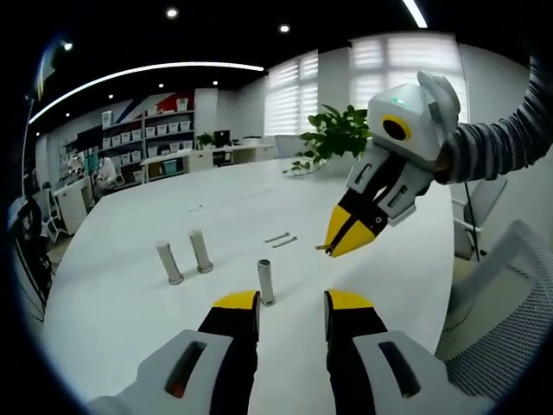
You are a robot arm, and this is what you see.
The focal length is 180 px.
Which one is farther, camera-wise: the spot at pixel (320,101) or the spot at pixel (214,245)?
the spot at pixel (320,101)
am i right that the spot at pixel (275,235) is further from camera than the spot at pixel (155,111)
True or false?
false
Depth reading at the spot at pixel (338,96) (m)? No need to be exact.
2.3 meters
